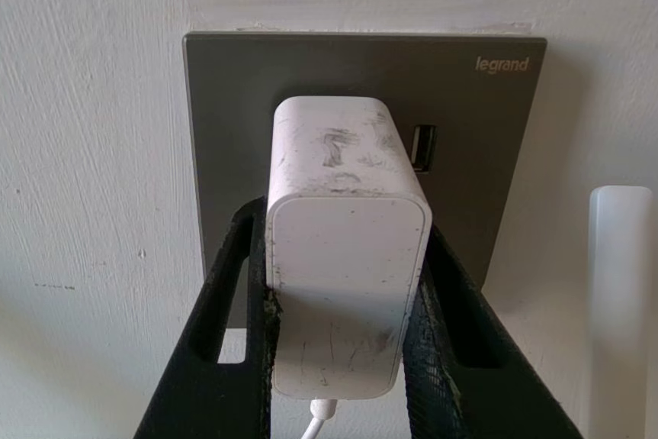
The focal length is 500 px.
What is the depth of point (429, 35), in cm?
11.7
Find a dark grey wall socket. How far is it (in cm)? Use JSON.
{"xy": [455, 82], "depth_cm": 12.1}
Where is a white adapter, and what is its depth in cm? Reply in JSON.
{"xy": [346, 233], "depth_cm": 9.3}
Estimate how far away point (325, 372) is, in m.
0.114
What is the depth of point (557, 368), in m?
0.182
